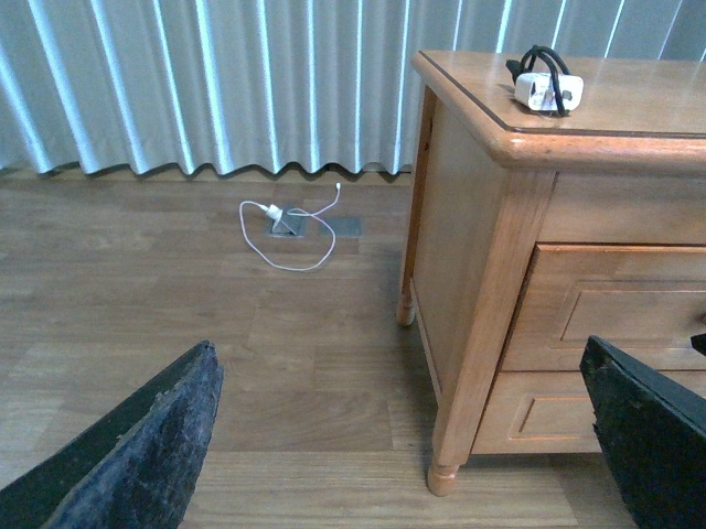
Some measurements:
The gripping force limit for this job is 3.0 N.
Which sits further from the lens, pixel (385, 33) or pixel (579, 328)? Format: JSON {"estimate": "pixel (385, 33)"}
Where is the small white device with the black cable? On top of the wooden cabinet.
Are the camera and the wood floor at (167, 309) separated by more than 40 centimeters? Format: JSON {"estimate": true}
From the camera, how far is the vertical blinds at (200, 78)? (Unit: centimetres) Format: JSON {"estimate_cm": 133.7}
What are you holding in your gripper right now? Your gripper is open and isn't holding anything.
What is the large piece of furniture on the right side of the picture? It is a wooden cabinet with drawers.
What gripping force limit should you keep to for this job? The gripping force limit is 3.0 N.
